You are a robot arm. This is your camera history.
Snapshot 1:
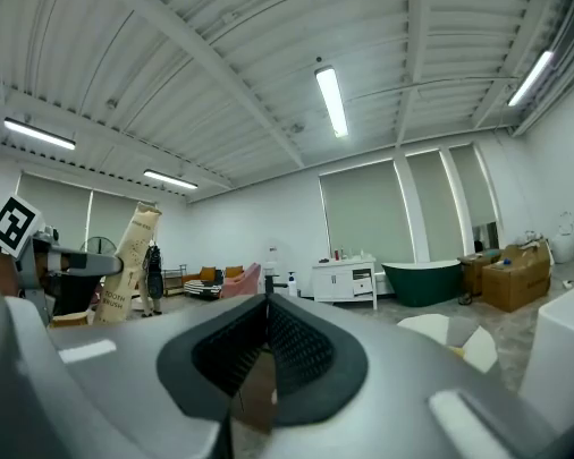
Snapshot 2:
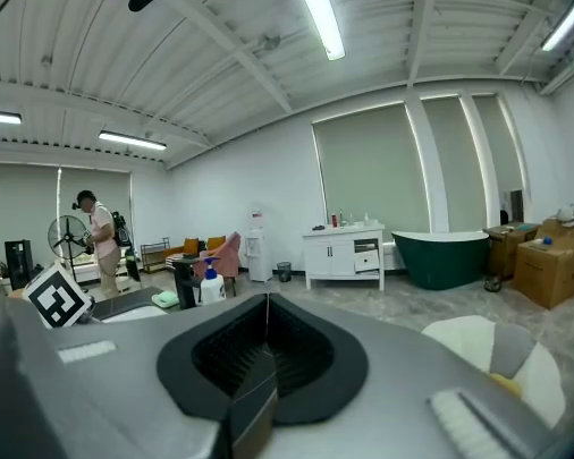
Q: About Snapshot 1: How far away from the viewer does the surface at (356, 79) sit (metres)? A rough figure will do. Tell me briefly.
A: The surface at (356, 79) sits about 1.5 m away.
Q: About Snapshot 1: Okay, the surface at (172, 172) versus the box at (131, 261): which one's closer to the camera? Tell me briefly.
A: It looks like the box at (131, 261) is nearer.
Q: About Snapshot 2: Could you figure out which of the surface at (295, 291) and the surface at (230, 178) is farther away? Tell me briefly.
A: The more distant is the surface at (230, 178).
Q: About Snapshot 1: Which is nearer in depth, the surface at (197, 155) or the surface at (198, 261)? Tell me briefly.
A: That would be the surface at (197, 155).
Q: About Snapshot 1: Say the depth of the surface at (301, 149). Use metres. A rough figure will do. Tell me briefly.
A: 3.0 m.
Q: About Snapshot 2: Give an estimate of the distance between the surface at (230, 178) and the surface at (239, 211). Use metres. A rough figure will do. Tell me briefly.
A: That's roughly 0.7 m.
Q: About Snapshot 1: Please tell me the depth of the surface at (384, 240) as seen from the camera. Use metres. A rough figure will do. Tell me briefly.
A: 3.0 m, roughly.
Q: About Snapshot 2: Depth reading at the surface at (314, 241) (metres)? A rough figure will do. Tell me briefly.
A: The depth is 2.2 m.
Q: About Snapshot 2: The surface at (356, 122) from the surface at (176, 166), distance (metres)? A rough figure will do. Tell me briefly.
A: It's about 4.4 m.
